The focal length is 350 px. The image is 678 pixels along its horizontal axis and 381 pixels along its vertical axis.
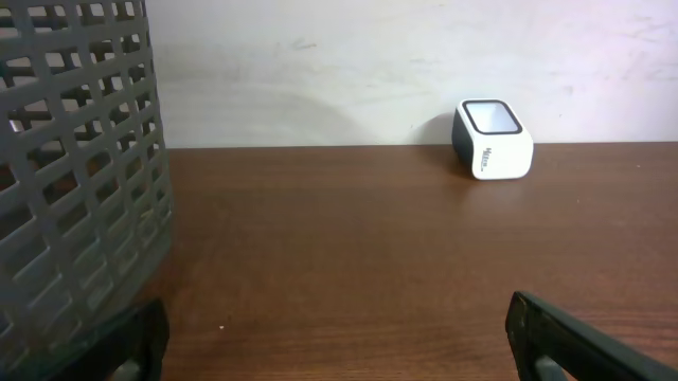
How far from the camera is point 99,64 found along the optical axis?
22.8 centimetres

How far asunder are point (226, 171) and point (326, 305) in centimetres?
31.7

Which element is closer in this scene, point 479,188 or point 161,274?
point 161,274

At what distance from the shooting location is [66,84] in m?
0.201

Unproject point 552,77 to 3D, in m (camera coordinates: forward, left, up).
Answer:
(0.577, -0.358, 0.193)

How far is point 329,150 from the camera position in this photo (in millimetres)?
609

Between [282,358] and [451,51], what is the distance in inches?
20.12

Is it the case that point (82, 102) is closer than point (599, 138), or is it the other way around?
point (82, 102)

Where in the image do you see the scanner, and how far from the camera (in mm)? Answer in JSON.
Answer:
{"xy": [493, 140], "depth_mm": 487}

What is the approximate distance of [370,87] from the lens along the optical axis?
22.91 inches

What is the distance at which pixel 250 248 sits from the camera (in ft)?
1.260

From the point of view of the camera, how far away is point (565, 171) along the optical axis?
0.527 meters

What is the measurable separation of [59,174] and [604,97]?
75.6 cm

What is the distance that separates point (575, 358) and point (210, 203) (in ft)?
1.495

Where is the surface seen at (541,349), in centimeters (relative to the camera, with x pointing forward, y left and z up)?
(7.9, -4.7, -3.7)

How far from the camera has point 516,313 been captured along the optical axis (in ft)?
0.297

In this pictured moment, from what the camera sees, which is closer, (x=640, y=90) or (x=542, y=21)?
(x=542, y=21)

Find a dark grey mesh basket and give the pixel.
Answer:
(73,168)

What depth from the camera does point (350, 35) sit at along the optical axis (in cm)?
54.1
